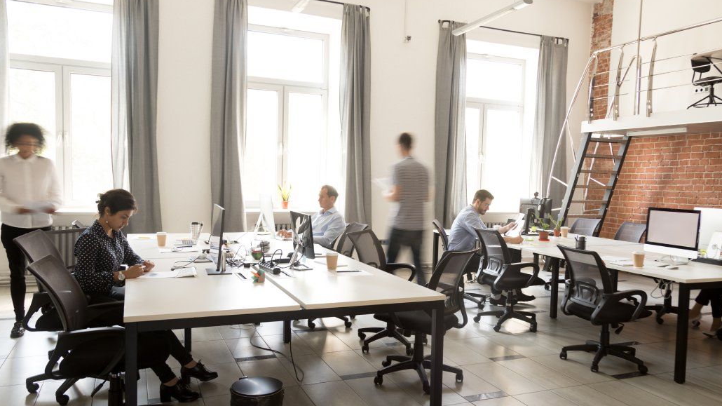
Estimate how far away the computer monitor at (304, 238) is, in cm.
370.7
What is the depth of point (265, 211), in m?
4.641
